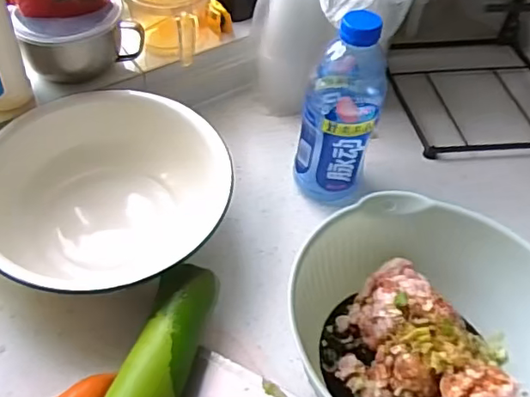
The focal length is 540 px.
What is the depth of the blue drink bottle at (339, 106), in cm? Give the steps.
Opposite edges: (372, 11), (313, 199)
True size ≈ 22.8 cm
Size in the image = √((372 − 313)² + (199 − 11)²) = 197 px
Depth = focal length × true size / size in the image = 540 × 22.8 / 197 = 62.5 cm
